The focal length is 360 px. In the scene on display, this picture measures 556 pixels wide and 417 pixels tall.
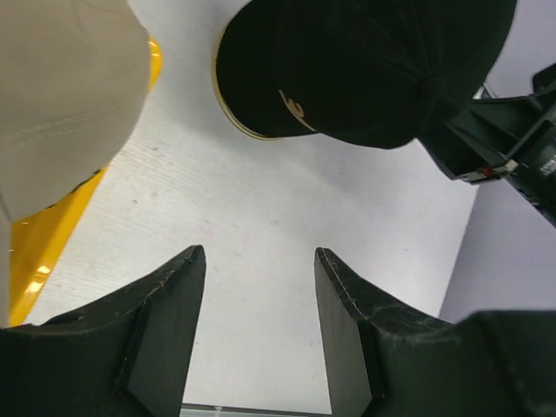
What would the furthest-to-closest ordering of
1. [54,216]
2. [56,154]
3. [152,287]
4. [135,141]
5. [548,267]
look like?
[548,267], [135,141], [54,216], [56,154], [152,287]

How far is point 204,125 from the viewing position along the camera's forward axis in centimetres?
38.7

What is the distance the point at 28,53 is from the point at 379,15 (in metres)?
0.189

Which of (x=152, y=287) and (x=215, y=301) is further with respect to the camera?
(x=215, y=301)

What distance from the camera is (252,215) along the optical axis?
43.8 centimetres

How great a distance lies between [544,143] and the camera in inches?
13.15

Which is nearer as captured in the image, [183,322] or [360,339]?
[360,339]

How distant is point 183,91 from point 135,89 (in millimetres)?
168

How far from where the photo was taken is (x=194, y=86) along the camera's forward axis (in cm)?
37.5

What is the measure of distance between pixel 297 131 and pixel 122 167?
0.587ft

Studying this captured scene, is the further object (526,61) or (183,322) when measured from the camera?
(526,61)

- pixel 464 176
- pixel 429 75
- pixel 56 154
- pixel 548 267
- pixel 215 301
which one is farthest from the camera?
pixel 548 267

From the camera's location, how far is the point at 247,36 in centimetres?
32.9

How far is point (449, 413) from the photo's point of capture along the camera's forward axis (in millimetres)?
43

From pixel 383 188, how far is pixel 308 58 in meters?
0.359

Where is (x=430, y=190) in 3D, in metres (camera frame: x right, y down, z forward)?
(0.283, -0.033, 0.678)

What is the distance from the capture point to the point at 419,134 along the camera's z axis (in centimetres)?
28.1

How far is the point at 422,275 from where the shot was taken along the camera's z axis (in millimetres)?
694

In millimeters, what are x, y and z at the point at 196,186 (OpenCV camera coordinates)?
(-88, -23, 389)

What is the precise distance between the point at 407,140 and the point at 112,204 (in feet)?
0.881

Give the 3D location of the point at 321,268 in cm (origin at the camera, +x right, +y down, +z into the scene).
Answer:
(1.5, 2.1, 12.6)

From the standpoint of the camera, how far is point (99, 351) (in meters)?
0.060

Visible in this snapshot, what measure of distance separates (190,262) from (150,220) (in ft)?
0.846
